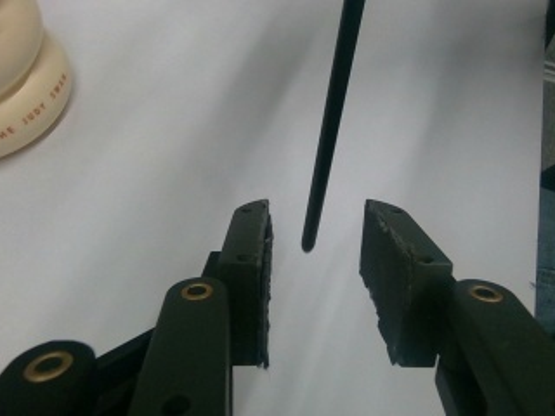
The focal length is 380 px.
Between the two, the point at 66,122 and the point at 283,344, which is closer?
the point at 283,344

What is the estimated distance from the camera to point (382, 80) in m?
0.245

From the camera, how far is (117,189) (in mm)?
201

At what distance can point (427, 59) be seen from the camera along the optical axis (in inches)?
10.05

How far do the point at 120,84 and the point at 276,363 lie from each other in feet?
0.622

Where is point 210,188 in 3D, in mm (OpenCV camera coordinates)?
(-36, -11, 203)

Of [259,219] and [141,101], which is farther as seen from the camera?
[141,101]

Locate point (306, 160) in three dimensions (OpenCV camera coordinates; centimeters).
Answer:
(1.6, -2.7, 21.3)

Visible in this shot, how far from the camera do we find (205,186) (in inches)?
8.02

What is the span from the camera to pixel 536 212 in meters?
0.202

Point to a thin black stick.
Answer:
[332, 122]

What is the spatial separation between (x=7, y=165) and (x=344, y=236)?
18.5cm

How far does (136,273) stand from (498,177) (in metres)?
0.202

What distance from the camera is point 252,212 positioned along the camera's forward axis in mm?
102

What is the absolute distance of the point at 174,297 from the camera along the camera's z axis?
0.069 metres

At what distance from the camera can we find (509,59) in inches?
10.16

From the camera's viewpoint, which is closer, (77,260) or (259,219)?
(259,219)

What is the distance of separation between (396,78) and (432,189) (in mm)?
85
